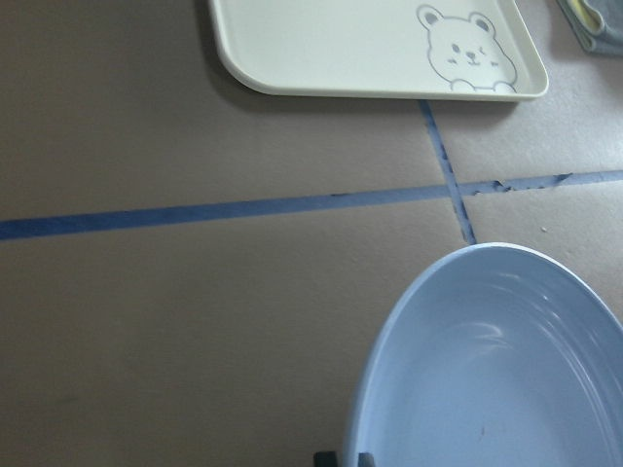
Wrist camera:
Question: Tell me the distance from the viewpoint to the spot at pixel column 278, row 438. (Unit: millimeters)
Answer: 224

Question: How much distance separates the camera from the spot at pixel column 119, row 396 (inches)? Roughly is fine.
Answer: 8

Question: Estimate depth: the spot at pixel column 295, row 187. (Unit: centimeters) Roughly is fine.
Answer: 28

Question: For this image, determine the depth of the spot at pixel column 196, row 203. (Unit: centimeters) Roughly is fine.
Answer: 25

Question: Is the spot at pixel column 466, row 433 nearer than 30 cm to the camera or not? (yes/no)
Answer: Yes.

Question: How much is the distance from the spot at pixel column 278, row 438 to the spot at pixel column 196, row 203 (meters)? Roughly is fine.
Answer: 0.13

